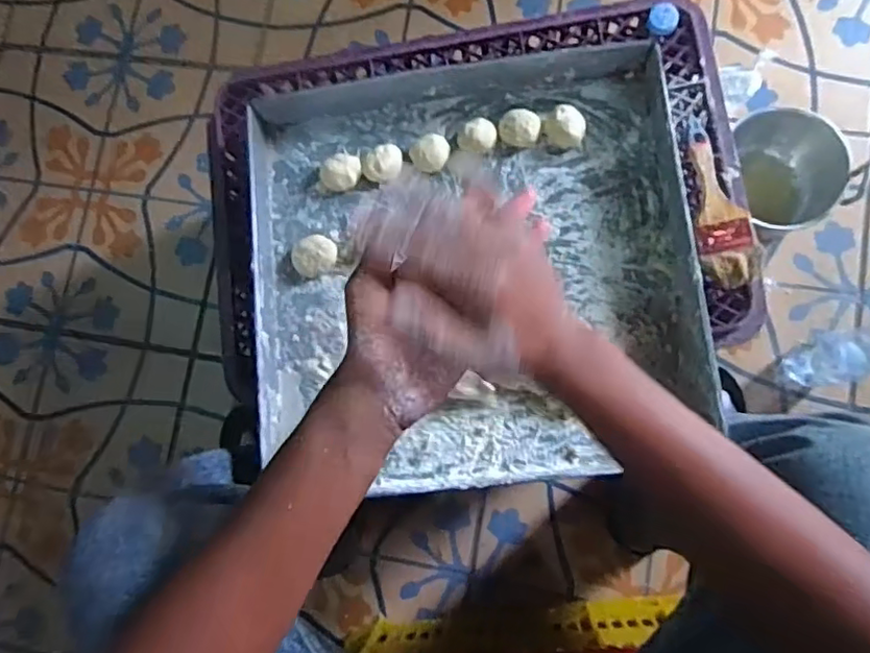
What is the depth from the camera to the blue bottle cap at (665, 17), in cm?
72.7
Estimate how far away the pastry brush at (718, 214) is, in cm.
67.6
